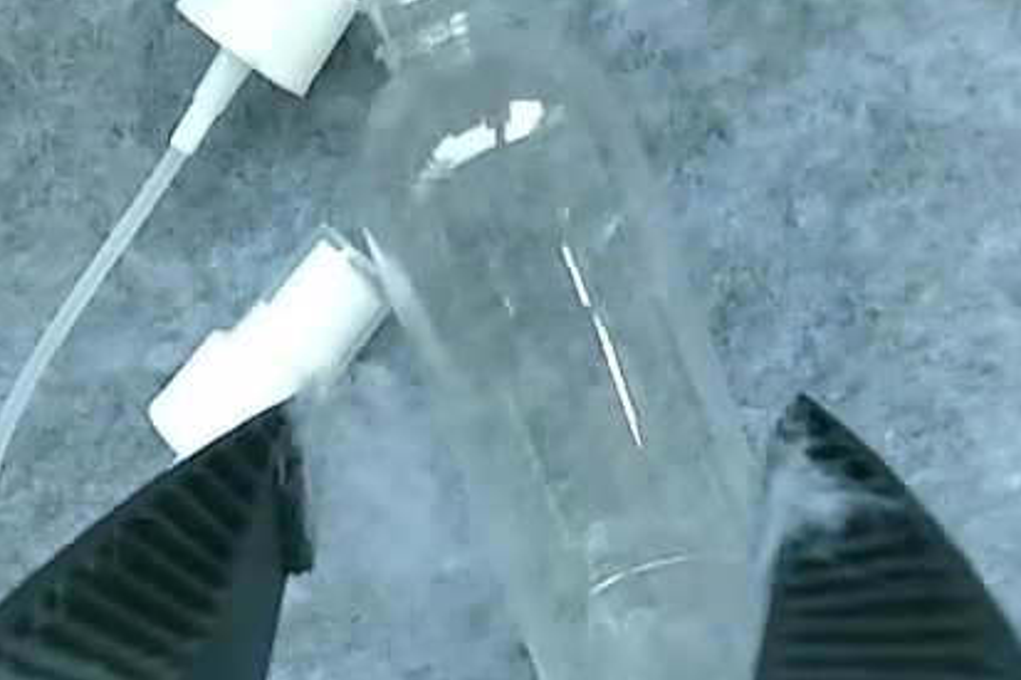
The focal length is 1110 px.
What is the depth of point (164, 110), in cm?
18.0
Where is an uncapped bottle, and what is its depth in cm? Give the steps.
Pixel: (562, 317)
Edge pixels: (427, 369), (688, 276)
Size in the image = sqrt((688 - 427)^2 + (369 - 276)^2) = 277 px
Real size: about 4.5 cm
Distance from the camera = focal length * real size / size in the image = 1110 * 4.5 / 277 = 18.0 cm
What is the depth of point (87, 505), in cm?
19.5
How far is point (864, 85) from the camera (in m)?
0.176
